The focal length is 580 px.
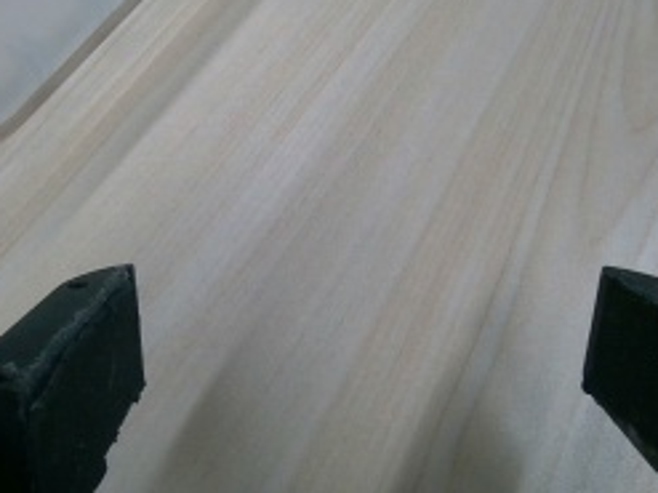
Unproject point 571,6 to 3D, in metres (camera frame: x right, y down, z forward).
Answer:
(0.074, -0.074, 0.181)

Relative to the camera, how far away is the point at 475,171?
0.495 ft

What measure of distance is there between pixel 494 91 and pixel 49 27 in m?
0.119

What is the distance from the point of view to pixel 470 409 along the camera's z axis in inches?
4.83

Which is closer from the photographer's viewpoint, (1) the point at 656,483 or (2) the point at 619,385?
(2) the point at 619,385

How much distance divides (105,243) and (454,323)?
84 millimetres

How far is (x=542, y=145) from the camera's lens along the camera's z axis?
6.12 inches

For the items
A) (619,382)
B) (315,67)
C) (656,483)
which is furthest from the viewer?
(315,67)

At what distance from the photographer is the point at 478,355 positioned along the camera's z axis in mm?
128

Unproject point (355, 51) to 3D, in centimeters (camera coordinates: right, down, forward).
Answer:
(0.8, -5.6, 16.8)

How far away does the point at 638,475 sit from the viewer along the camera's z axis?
11.8cm

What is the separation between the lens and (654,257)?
0.142 m

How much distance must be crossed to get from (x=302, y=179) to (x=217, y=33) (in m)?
0.056

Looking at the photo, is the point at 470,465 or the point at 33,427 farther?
the point at 470,465

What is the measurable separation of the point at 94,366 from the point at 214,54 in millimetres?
113

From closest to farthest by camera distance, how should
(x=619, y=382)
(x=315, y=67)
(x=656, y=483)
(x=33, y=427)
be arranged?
(x=33, y=427)
(x=619, y=382)
(x=656, y=483)
(x=315, y=67)

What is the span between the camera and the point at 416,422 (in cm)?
12.1

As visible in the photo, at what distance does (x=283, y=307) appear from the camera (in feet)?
0.431

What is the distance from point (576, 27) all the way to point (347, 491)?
14.8 centimetres

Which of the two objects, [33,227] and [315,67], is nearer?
[33,227]

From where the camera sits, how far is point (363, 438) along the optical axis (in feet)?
0.390

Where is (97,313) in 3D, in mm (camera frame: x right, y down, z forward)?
(-32, 9, 79)
